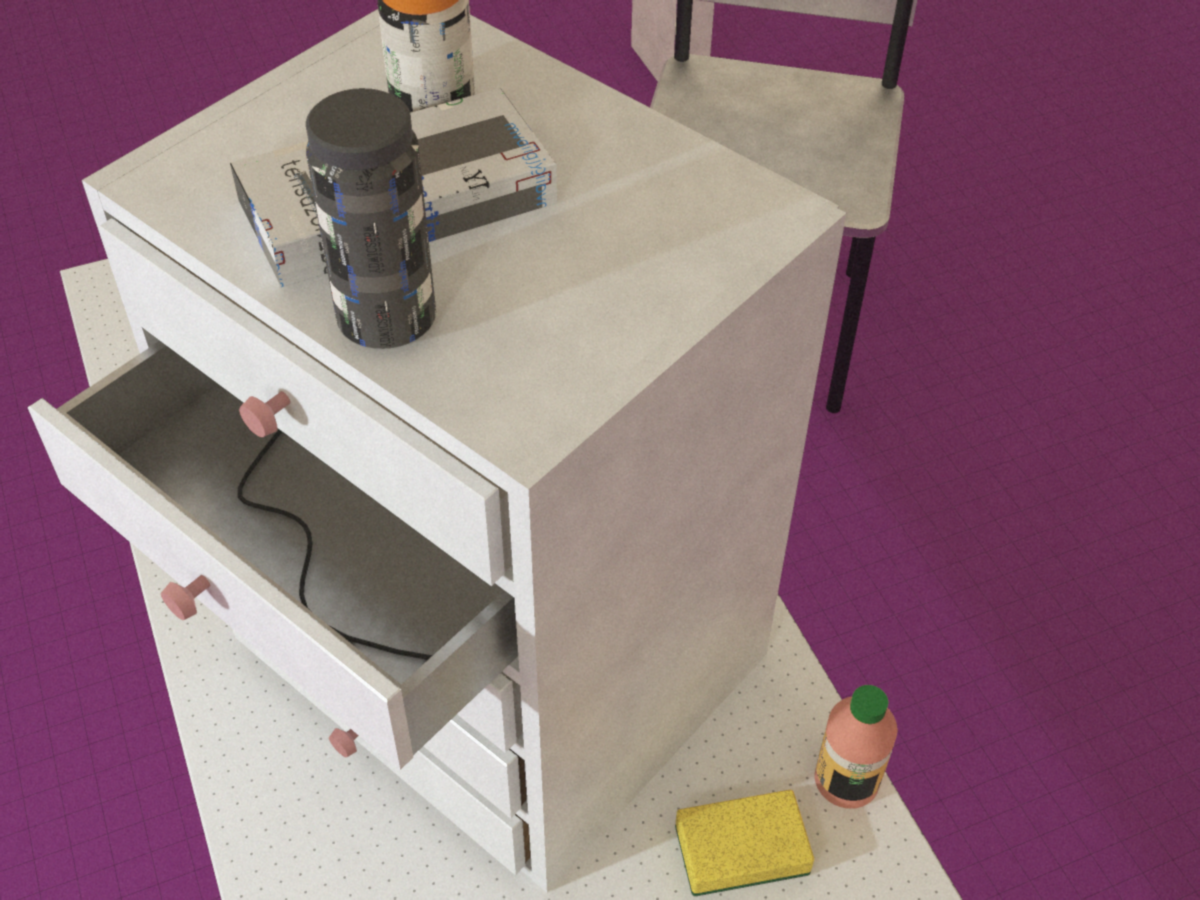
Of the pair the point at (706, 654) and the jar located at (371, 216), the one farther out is the point at (706, 654).
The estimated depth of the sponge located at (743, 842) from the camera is 4.0ft.
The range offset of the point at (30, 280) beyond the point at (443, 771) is 5.7ft.
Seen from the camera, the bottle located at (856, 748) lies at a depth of 3.9ft.
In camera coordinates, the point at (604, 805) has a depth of 4.0ft.
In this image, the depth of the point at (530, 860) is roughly 4.0ft.
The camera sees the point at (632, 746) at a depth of 3.9ft.
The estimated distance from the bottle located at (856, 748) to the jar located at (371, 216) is 2.2ft.
